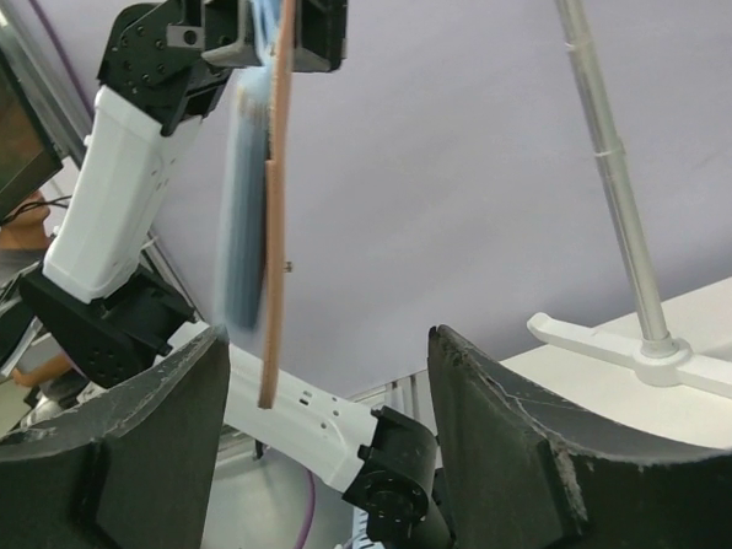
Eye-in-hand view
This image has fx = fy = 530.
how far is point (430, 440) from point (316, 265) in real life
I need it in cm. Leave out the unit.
33.1
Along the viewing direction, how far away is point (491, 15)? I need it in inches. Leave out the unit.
24.1
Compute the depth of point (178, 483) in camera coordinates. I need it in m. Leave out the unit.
0.098
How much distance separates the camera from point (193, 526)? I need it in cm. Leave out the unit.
10.8
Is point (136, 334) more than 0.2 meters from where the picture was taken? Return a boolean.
True
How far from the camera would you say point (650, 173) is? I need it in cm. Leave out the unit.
67.4
